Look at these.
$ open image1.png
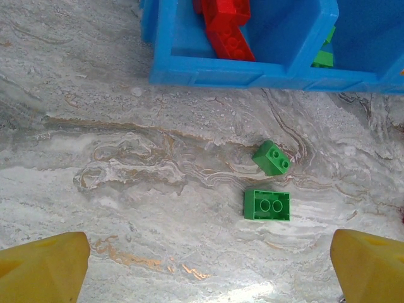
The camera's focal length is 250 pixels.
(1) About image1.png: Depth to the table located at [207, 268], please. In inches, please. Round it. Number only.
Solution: 10
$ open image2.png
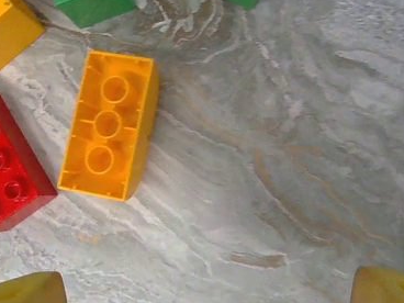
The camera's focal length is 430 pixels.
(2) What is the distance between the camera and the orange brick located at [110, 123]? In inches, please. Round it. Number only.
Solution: 8
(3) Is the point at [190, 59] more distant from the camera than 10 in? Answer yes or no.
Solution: No.
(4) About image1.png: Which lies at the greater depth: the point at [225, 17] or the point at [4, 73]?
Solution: point at [225, 17]
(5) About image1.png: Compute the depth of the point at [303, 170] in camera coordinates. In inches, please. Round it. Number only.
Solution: 13
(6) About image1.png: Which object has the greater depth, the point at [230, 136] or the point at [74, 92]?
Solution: point at [230, 136]
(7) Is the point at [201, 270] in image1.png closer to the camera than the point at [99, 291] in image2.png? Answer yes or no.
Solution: No.
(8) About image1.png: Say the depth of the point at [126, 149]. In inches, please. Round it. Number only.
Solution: 10
